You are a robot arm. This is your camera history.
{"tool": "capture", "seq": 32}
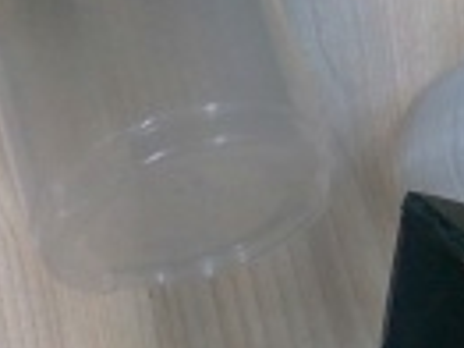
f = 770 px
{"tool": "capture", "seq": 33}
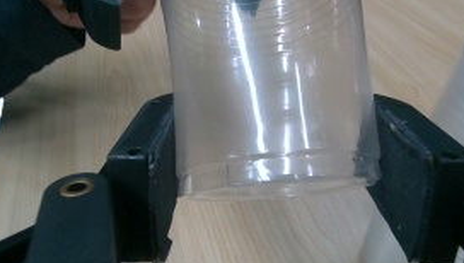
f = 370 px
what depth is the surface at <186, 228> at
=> 28.8 cm.
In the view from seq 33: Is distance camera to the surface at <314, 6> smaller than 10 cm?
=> Yes.
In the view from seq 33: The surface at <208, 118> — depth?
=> 8.1 cm.
